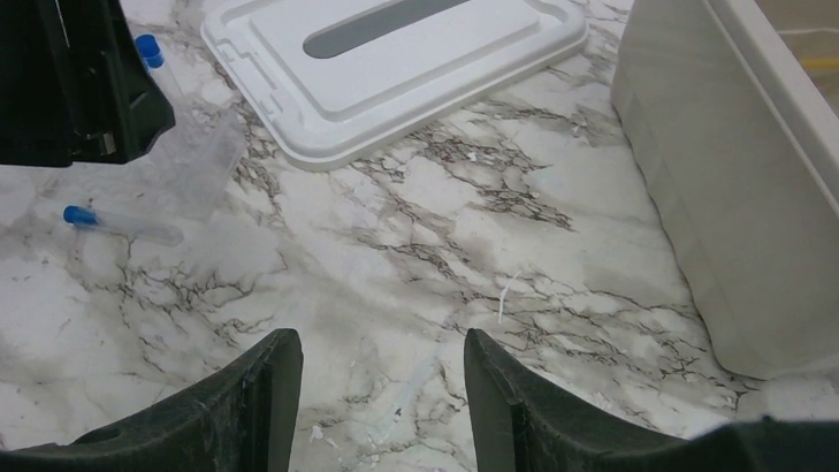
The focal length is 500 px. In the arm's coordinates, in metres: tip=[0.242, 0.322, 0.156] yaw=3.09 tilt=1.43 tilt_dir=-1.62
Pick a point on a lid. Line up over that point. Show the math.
Lid: pixel (350, 67)
Going straight down, the gripper lands at: (397, 451)
Error right in the image ≈ -0.037 m
Error up in the image ≈ 0.289 m
Image right, in the arm's axes = (cos(yaw), sin(yaw)) = (cos(3.09), sin(3.09)) = (-0.999, 0.052)
Image up, in the arm's axes = (-sin(yaw), cos(yaw)) = (-0.052, -0.999)
Move = error right × image right + error up × image up = -0.037 × (-0.999, 0.052) + 0.289 × (-0.052, -0.999) = (0.022, -0.291) m
Target = tip + move = (0.242, 0.322) + (0.022, -0.291) = (0.264, 0.031) m
Length of the move = √(0.022² + (-0.291)²) = 0.292 m
Lined up before moving (within 0.02 m)? 0.292 ≥ 0.02, so no
